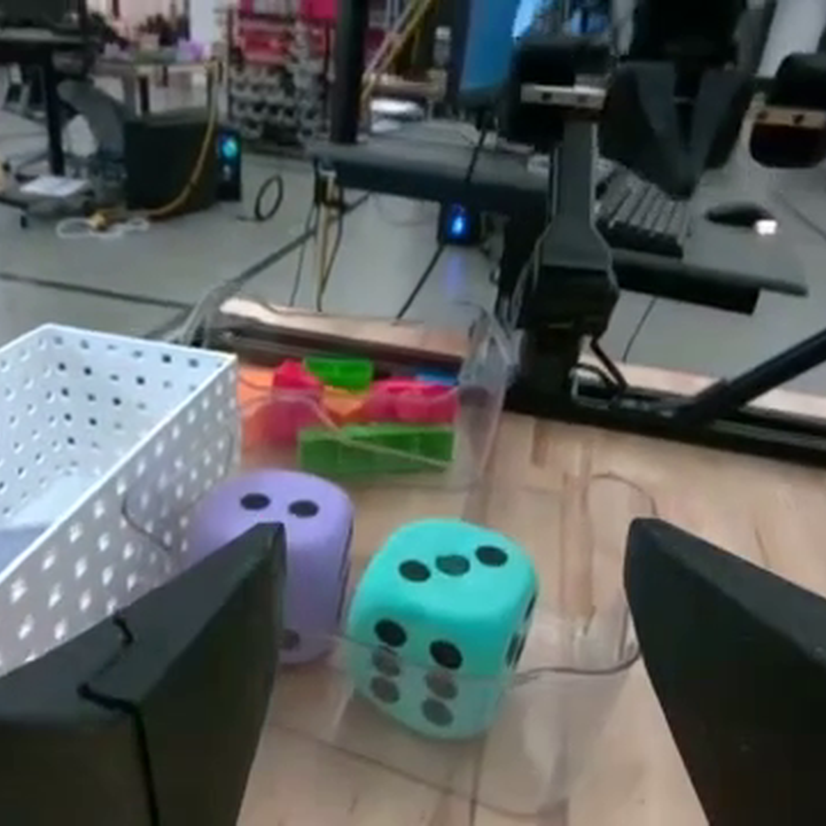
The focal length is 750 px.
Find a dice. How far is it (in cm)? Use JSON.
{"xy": [441, 609], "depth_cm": 35.2}
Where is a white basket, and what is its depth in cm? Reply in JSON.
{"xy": [90, 416], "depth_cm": 53.4}
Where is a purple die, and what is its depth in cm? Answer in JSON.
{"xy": [287, 496], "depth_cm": 42.0}
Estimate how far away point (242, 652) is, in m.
0.08
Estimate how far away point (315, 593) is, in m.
0.39
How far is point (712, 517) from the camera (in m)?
0.59
